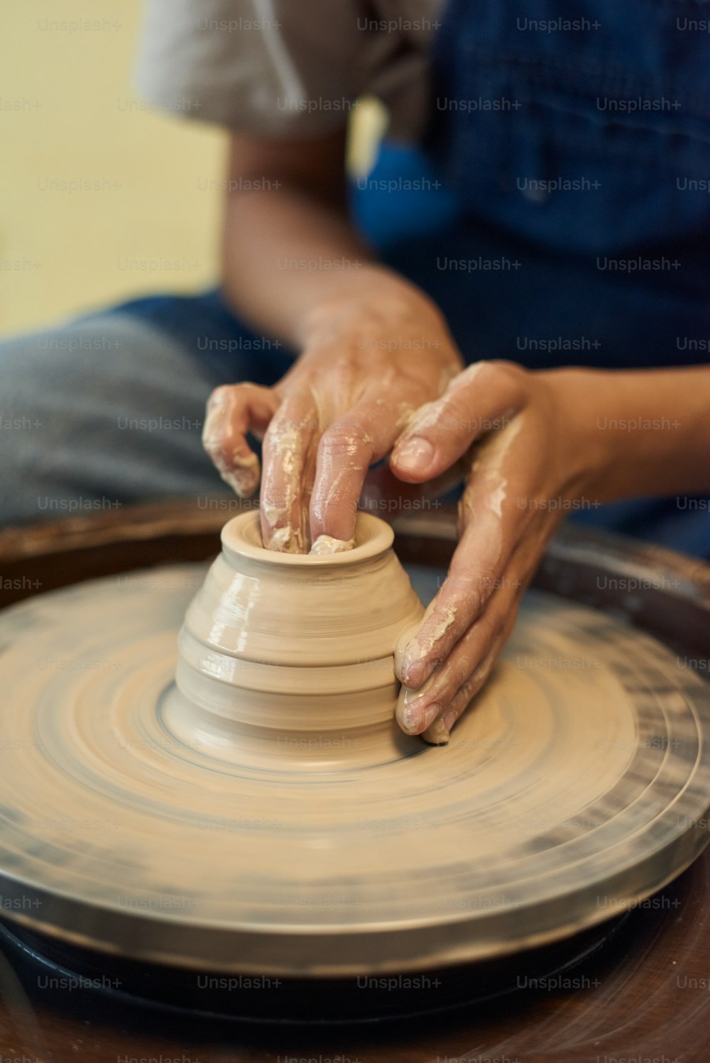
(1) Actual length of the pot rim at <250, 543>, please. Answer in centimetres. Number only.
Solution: 9.4
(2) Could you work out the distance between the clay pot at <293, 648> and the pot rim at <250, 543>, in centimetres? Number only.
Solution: 7.5
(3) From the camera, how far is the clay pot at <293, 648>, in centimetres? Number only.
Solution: 84.0
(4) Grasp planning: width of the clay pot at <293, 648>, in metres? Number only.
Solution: 0.148
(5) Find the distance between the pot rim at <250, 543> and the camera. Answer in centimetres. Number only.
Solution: 88.3
